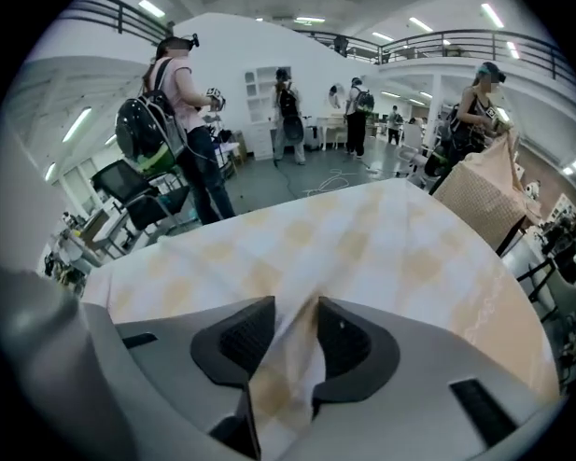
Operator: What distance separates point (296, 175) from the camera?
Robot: Point (296, 175) lies at roughly 2.07 m from the camera.
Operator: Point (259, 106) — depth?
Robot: From the lens, point (259, 106) is about 2.36 m away.
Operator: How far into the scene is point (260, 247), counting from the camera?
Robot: The estimated depth of point (260, 247) from the camera is 0.14 m.
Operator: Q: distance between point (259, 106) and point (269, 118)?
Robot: The straight-line distance between point (259, 106) and point (269, 118) is 0.32 m.
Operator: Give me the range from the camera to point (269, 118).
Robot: The camera sees point (269, 118) at a depth of 2.54 m.
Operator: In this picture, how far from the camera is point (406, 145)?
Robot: Relative to the camera, point (406, 145) sits at a depth of 1.49 m.
